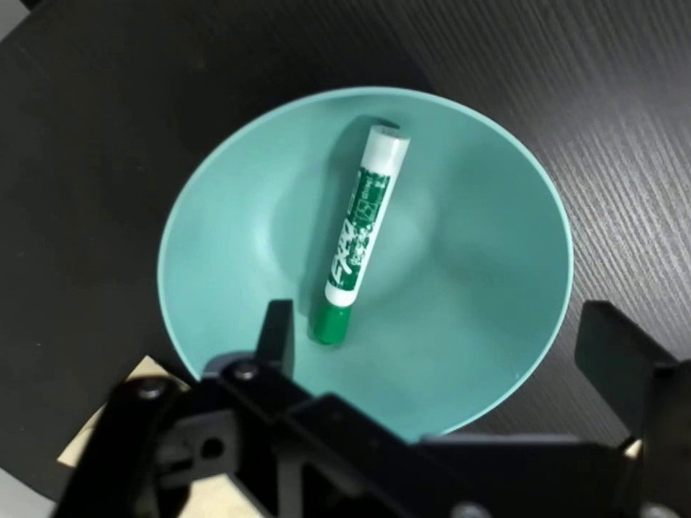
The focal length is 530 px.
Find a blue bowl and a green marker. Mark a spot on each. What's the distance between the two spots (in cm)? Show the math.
Blue bowl: pixel (482, 231), depth ~ 25.5 cm
Green marker: pixel (364, 224), depth ~ 23.9 cm
Difference across the image ~ 5.8 cm
Depth difference = 25.5 - 23.9 = 1.6 cm
Straight-line distance = sqrt(difference across the image**2 + depth difference**2) = sqrt(5.8**2 + 1.6**2) = 6.0 cm
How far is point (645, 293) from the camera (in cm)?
29.8
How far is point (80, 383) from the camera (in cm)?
31.8
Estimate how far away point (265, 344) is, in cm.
12.8
